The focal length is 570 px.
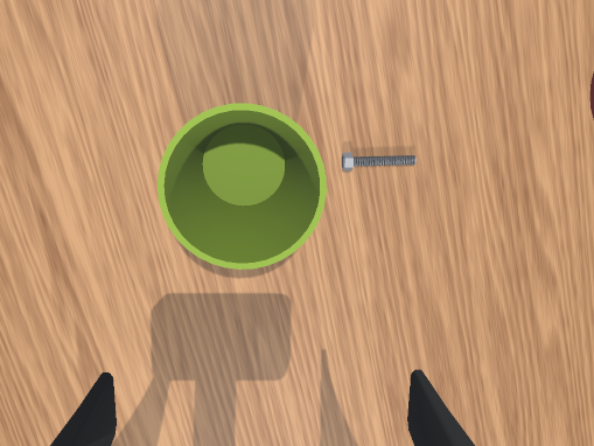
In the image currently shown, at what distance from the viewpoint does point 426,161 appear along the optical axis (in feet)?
1.131

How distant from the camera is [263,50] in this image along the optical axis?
322 mm

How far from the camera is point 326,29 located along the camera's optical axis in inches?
12.67

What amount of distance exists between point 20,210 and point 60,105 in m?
0.066

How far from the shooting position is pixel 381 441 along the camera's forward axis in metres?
0.389

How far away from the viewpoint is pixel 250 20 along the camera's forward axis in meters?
0.317

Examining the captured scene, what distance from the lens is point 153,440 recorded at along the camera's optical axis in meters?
0.375

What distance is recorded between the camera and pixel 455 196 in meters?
0.351

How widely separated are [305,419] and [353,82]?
0.218m

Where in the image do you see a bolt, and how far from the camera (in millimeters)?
(375,160), 335 millimeters

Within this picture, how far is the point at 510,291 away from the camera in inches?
14.56

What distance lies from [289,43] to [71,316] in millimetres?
209

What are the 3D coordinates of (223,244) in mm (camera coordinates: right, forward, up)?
(-36, 283, -11)

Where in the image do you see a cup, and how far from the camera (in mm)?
(242, 186), 335 mm

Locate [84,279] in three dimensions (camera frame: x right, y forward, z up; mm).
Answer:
(-128, 345, -34)
